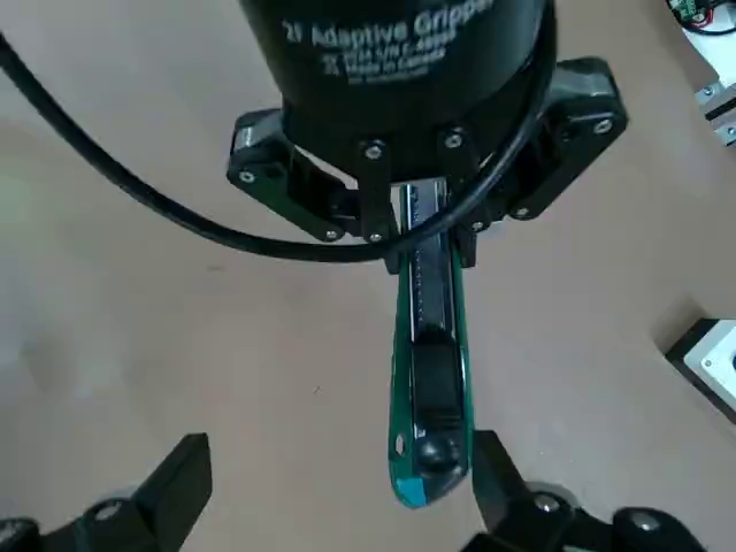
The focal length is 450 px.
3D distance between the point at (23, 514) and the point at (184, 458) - 662 mm
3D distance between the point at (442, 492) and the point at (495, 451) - 46 mm
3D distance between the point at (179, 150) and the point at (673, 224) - 655 mm
